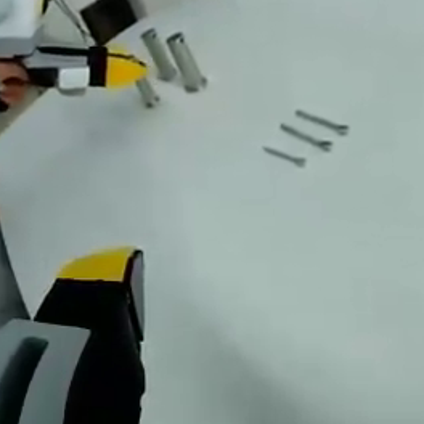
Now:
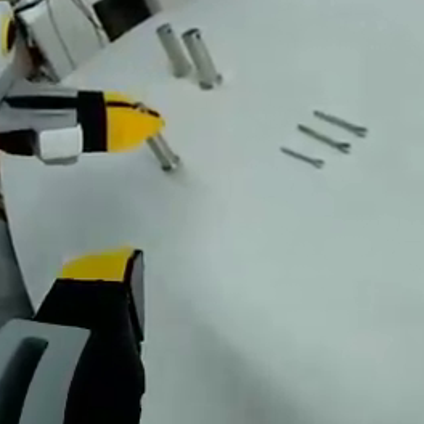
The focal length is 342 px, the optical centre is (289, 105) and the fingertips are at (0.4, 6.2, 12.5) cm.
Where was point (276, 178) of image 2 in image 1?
[261, 178]
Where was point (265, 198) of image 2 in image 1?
[250, 197]
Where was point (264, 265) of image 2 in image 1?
[249, 263]
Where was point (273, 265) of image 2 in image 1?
[259, 263]
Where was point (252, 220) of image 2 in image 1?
[238, 219]
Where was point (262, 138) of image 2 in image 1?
[246, 139]
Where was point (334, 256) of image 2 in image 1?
[318, 253]
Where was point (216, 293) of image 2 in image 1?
[204, 290]
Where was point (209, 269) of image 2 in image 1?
[198, 267]
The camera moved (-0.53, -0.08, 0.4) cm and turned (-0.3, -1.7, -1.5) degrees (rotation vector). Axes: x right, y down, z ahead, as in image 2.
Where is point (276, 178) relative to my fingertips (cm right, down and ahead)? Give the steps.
Same point in image 1: (261, 178)
Lens distortion: small
With the camera's turn undone = (261, 178) rotated by (0.3, 1.7, 1.5) degrees = (269, 175)
Disparity in x = 269 - 276 = -7 px, too small to triangulate
Estimated depth ≈ 24.3 cm
Right of the camera = (x - centre x) × depth / focal length = (276 - 289) × 24.3 / 342 = -0.9 cm
Down from the camera = (y - centre y) × depth / focal length = (178 - 105) × 24.3 / 342 = 5.2 cm
Offset = (right, down, depth) - fingertips = (-0.9, 5.2, 24.3) - (0.4, 6.2, 12.5) = (-1.3, -1.0, 11.8) cm
If I closed now, would that point be between the fingertips? no
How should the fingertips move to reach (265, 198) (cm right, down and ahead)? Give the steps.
Same point in image 1: (250, 197)
Lens distortion: small
With the camera's turn undone = (250, 197) rotated by (0.3, 1.7, 1.5) degrees = (258, 194)
Disparity in x = 258 - 265 = -7 px, too small to triangulate
Estimated depth ≈ 23.1 cm
Right of the camera = (x - centre x) × depth / focal length = (265 - 289) × 23.1 / 342 = -1.6 cm
Down from the camera = (y - centre y) × depth / focal length = (198 - 105) × 23.1 / 342 = 6.3 cm
Offset = (right, down, depth) - fingertips = (-1.6, 6.3, 23.1) - (0.4, 6.2, 12.5) = (-2.0, 0.1, 10.6) cm
If I closed now, would that point be between the fingertips? no
